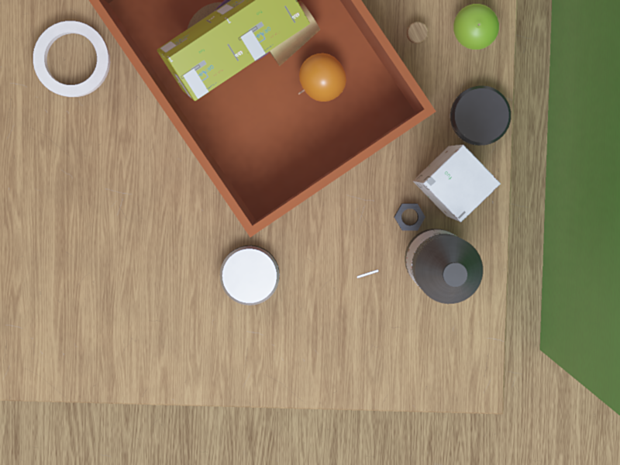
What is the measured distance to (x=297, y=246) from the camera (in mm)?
2238

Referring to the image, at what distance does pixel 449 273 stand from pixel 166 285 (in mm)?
494

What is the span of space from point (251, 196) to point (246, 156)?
0.06 m

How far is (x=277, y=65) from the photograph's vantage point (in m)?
2.22

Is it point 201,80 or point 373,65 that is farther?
point 373,65

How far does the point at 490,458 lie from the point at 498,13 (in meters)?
1.21

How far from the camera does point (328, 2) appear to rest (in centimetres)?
221.8

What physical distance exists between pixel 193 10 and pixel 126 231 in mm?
333

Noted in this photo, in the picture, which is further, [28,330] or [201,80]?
[28,330]

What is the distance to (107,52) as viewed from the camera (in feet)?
7.22

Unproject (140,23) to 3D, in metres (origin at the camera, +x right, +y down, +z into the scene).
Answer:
(-0.243, -0.300, 2.219)

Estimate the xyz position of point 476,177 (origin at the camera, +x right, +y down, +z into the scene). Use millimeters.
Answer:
(218, -73, 2023)

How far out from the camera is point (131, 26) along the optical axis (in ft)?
7.28

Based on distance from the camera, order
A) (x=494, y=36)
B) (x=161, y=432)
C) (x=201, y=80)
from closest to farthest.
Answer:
(x=201, y=80) < (x=494, y=36) < (x=161, y=432)

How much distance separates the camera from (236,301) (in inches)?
86.96

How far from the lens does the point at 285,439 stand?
10.300 feet

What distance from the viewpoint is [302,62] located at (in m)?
2.22
